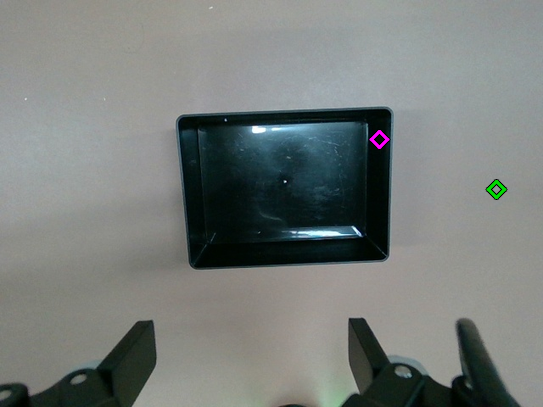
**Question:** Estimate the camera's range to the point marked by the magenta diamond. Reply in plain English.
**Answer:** 53.0 cm.

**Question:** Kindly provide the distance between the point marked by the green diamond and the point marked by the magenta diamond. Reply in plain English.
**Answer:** 26.1 cm

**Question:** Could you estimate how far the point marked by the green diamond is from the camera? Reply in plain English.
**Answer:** I'd say 59.9 cm.

